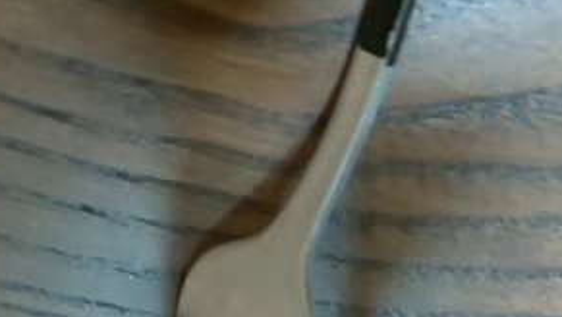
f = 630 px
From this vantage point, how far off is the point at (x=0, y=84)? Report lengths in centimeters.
about 7.7 cm
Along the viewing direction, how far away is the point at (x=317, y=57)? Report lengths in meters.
about 0.075 m
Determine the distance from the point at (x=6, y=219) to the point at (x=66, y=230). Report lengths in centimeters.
about 0.9 cm
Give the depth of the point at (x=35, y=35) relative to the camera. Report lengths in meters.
about 0.074 m
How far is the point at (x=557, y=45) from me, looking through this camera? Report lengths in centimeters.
about 7.3 cm
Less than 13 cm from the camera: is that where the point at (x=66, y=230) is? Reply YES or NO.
YES
